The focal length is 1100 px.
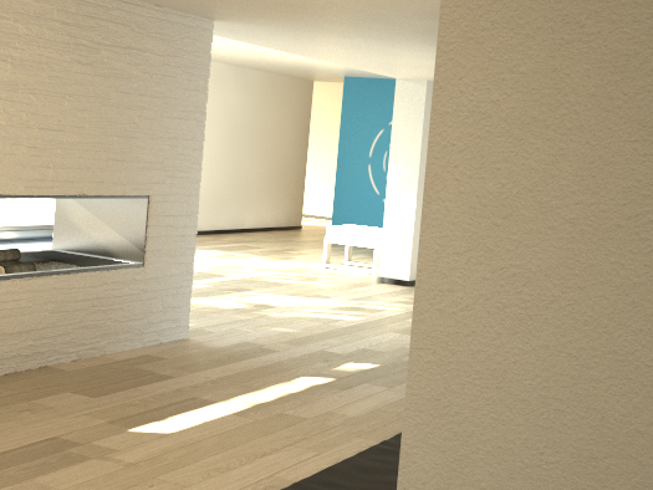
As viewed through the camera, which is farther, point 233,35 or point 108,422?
point 233,35

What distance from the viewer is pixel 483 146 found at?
212 centimetres

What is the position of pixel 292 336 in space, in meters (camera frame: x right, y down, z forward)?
(-0.22, 0.59, 7.21)

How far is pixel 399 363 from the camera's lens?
6600mm

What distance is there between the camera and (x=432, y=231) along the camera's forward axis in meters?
2.18

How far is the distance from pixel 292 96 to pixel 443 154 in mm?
13646

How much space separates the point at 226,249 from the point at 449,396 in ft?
34.1

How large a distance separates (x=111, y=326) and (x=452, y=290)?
4217 mm

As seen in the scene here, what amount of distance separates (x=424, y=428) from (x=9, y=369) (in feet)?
12.1

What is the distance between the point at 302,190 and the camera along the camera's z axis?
53.3 feet

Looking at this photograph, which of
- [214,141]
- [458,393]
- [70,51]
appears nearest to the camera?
[458,393]

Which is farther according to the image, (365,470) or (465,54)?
(365,470)

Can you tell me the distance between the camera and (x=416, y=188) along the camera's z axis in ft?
34.0

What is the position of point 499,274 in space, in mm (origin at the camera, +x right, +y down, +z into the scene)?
(330, 55, 2117)

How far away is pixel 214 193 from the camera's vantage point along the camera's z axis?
46.4ft

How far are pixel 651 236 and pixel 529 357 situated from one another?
323mm

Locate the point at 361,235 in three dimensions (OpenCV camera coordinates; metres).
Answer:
(0.35, -0.10, 11.22)

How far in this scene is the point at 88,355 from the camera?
5.97 m

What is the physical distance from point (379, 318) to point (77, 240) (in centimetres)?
263

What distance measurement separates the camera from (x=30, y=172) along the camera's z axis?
17.7ft

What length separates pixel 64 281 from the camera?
18.8ft

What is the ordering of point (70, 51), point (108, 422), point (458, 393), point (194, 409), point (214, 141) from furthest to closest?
point (214, 141) > point (70, 51) > point (194, 409) > point (108, 422) > point (458, 393)

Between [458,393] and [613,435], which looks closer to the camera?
[613,435]
